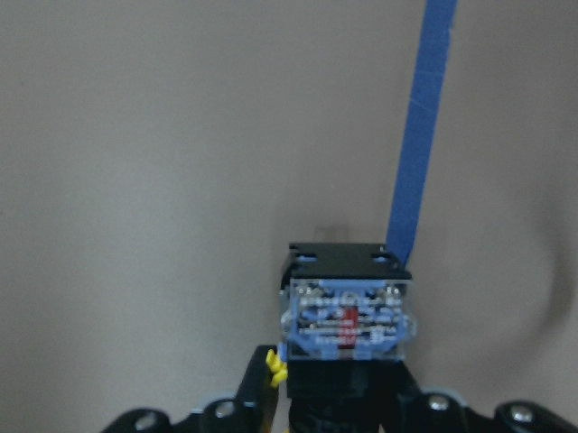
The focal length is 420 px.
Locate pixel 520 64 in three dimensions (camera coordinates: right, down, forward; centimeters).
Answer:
(7.5, -5.0, 13.6)

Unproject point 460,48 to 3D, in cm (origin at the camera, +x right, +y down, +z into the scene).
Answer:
(5.6, -5.6, 13.8)

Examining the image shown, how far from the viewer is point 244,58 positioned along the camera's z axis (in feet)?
0.486

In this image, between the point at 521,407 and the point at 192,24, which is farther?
the point at 192,24

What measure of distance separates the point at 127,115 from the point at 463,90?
0.120 metres

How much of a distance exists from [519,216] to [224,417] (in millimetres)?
114

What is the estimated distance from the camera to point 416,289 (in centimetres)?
15.2

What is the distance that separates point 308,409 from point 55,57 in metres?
0.154

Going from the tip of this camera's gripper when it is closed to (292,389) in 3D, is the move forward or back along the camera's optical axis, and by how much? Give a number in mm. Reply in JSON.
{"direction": "back", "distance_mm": 34}

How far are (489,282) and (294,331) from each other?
0.074m

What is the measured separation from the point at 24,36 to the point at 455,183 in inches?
6.61

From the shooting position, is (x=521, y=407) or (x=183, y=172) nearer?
(x=521, y=407)

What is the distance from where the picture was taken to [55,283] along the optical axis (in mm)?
171

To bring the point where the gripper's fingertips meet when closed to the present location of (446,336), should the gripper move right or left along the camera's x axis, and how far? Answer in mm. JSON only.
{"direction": "right", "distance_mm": 45}

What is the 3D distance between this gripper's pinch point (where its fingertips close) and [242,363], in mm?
31

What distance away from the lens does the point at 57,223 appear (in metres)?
0.167

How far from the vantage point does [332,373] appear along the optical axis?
0.412 feet

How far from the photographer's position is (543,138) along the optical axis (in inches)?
5.46

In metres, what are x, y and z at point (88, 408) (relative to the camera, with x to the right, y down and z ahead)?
(-0.086, 0.081, 0.178)

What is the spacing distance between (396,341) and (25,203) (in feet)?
0.493

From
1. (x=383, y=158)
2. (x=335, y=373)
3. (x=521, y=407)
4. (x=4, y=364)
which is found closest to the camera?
(x=521, y=407)

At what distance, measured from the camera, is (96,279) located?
6.63 inches

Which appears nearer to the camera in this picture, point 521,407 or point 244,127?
point 521,407

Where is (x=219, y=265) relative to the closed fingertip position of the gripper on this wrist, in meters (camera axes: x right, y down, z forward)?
(-0.039, -0.040, 0.000)

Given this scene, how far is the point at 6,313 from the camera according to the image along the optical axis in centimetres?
17.6

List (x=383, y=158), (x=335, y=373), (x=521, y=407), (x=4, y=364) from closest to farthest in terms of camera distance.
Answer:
(x=521, y=407), (x=335, y=373), (x=383, y=158), (x=4, y=364)

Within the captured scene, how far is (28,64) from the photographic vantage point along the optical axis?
0.522 ft
